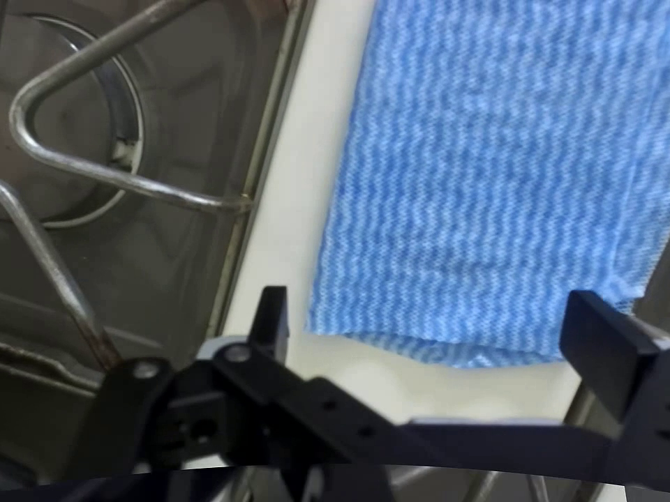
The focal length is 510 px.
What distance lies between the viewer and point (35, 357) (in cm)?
25.2

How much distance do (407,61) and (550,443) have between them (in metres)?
0.160

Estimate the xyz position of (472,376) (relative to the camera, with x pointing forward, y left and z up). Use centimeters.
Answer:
(24.4, -6.5, -6.0)

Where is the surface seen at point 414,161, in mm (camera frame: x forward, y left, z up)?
(219, -34, 38)

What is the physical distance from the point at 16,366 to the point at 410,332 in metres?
0.195

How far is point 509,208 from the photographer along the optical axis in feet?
0.731

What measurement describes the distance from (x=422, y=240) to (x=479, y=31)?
8.8 cm

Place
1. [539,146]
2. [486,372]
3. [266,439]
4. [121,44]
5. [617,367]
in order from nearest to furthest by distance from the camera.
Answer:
[266,439], [617,367], [121,44], [539,146], [486,372]

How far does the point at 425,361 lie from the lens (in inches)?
9.51

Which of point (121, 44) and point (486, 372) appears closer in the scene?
point (121, 44)

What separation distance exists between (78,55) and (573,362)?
0.663 ft

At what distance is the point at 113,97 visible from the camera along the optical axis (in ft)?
0.753

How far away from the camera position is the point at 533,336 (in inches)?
9.10

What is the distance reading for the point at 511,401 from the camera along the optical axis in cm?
24.5

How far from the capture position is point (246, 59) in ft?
0.754

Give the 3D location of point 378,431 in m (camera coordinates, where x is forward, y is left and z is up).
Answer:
(0.084, -0.007, -0.030)

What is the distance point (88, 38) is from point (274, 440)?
0.682 ft

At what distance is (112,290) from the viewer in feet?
0.863

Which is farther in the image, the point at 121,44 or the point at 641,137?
the point at 641,137

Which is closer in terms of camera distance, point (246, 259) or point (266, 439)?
point (266, 439)

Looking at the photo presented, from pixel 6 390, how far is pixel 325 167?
201 mm

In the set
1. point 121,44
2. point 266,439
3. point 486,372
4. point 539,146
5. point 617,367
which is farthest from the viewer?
point 486,372

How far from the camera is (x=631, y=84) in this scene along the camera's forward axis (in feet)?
0.689
